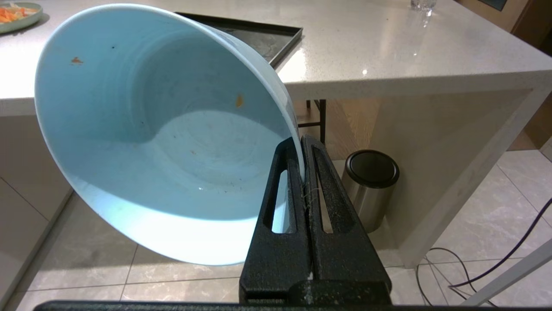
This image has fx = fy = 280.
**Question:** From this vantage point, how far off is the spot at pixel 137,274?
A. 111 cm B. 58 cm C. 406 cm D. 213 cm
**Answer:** A.

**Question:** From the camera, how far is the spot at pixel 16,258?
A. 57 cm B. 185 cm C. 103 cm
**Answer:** C.

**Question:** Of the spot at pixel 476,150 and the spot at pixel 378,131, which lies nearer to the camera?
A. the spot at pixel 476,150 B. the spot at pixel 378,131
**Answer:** A.

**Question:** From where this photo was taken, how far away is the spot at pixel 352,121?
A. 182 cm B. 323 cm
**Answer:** A.

